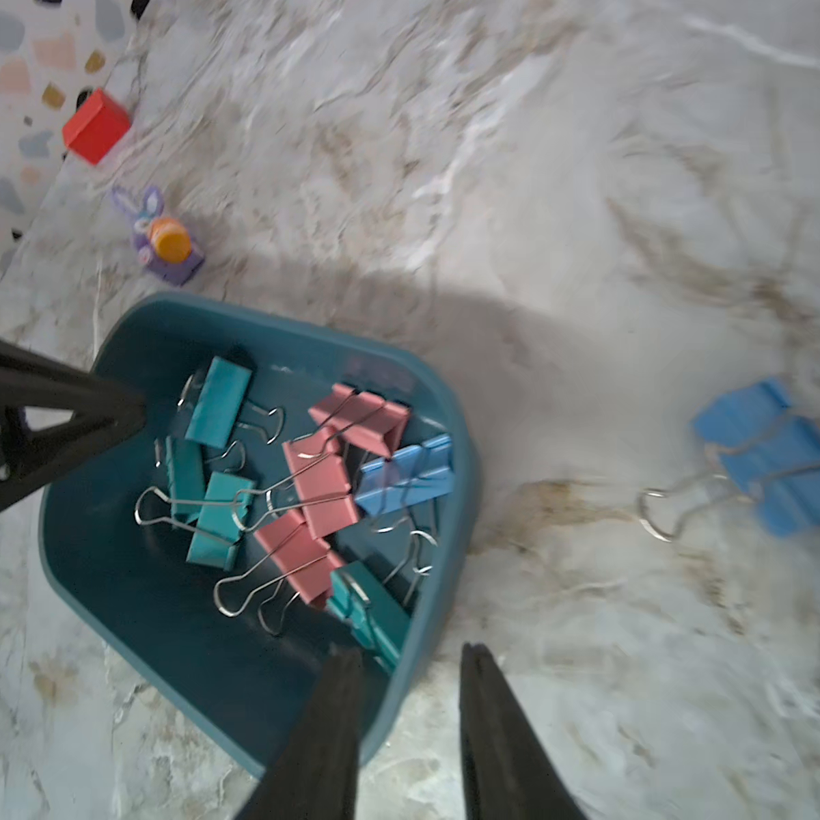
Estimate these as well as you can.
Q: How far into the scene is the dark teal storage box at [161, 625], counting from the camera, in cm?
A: Maybe 24.4 cm.
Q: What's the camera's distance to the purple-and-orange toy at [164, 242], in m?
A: Close to 0.330 m.
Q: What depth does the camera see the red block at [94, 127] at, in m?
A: Around 0.444 m.
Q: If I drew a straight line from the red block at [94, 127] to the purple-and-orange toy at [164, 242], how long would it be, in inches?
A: Approximately 8.8 in.
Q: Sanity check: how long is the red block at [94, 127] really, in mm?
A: About 64 mm, I think.
